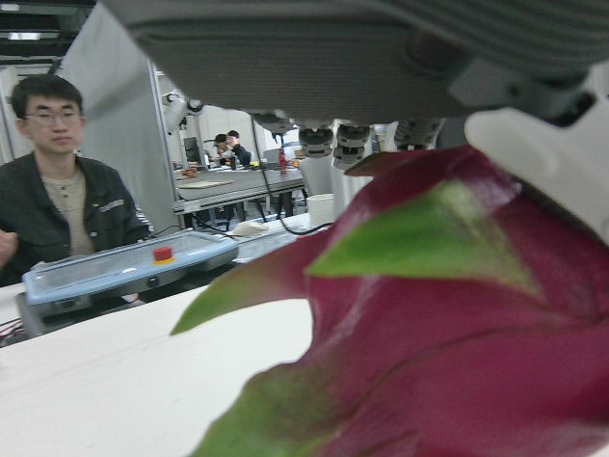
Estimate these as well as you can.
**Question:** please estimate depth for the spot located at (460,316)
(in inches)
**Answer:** 4.0

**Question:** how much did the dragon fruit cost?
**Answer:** Can't tell from the photo.

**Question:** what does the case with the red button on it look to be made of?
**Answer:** It looks like it's made of plastic.

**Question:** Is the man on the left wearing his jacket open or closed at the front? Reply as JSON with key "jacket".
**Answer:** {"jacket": "open"}

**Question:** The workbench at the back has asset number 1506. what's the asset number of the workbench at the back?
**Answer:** The workbench's asset number is 1506.

